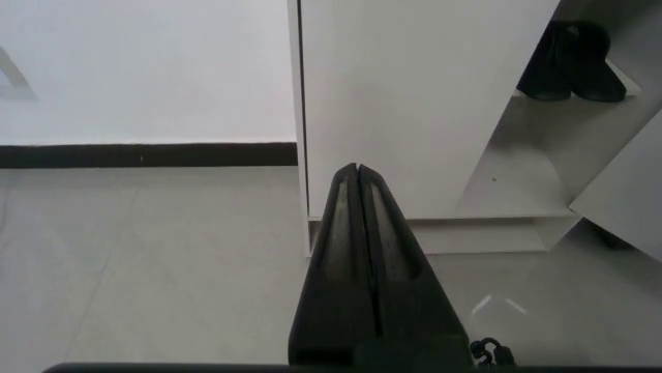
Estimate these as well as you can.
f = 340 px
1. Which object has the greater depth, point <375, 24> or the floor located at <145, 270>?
The floor located at <145, 270>
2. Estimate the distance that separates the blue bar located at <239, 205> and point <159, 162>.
No blue bar in view
